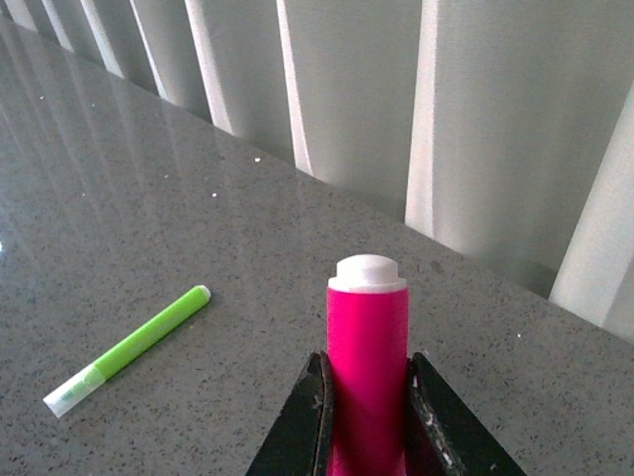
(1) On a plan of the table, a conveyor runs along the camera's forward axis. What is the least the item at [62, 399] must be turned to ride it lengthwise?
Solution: 46°
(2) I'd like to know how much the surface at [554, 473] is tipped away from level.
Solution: 0°
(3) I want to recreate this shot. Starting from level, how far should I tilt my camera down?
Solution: 38°
